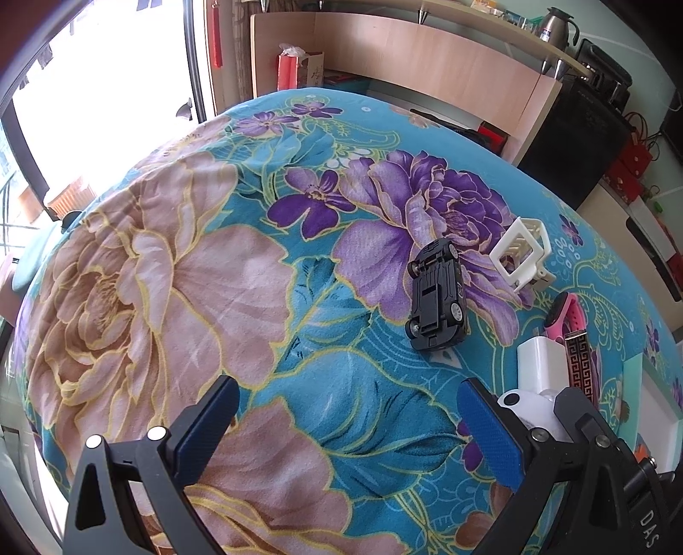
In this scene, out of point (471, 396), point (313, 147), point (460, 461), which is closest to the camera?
point (471, 396)

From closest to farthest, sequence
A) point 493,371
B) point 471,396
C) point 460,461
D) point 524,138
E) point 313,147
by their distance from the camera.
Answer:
point 471,396
point 460,461
point 493,371
point 313,147
point 524,138

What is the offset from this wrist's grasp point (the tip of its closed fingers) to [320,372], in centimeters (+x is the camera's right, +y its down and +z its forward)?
(-1.3, 0.2, 0.3)

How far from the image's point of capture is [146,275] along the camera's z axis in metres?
0.142

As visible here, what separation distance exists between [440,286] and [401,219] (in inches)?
2.98

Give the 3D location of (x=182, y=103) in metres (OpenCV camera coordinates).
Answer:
(-1.114, -1.335, 1.126)

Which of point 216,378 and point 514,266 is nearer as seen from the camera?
point 216,378

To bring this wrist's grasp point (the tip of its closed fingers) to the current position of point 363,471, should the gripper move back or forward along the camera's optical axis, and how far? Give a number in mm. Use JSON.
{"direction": "back", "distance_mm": 19}

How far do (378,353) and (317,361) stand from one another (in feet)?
0.110

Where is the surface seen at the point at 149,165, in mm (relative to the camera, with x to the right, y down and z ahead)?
(-208, -143, 190)

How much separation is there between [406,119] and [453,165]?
0.112 m

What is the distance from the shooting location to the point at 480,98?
0.831 m

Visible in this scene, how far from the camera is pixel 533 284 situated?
0.160m

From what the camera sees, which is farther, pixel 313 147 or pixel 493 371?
pixel 313 147

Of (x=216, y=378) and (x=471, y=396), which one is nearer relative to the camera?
(x=471, y=396)

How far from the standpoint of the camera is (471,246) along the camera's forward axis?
0.193m

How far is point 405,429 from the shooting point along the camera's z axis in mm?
125

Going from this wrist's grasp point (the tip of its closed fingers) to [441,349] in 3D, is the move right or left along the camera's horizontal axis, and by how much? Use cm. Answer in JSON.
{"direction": "right", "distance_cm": 5.2}

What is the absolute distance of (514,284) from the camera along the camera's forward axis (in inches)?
7.21

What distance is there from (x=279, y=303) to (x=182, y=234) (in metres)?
0.095

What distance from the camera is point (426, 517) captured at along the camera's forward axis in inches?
3.91

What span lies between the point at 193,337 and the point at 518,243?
0.777ft

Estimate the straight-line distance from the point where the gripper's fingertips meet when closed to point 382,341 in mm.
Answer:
28

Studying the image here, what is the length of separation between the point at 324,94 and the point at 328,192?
257 millimetres

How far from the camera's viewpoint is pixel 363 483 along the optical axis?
109mm

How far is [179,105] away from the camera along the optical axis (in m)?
1.124

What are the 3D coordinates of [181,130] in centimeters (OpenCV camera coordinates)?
(-98.3, -101.5, 107.8)
